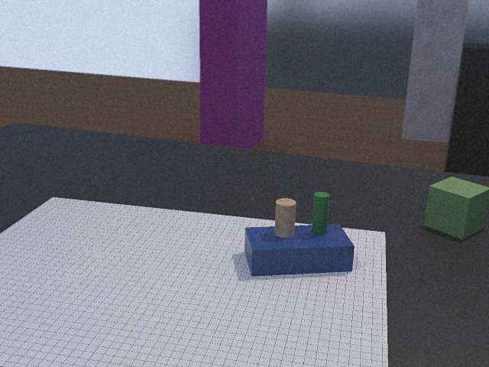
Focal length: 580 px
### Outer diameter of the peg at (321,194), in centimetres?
1.5

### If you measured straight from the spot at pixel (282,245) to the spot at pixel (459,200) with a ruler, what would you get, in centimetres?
22.2

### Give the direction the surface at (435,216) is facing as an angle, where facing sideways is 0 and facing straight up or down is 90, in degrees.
0

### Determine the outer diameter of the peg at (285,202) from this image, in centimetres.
2.0

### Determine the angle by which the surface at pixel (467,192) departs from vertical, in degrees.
90

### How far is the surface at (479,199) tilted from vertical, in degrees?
1

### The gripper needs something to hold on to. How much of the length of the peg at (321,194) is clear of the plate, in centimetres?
4.1

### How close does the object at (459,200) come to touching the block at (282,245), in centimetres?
12.9

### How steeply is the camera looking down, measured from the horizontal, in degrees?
20

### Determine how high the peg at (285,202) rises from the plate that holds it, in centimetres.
3.5

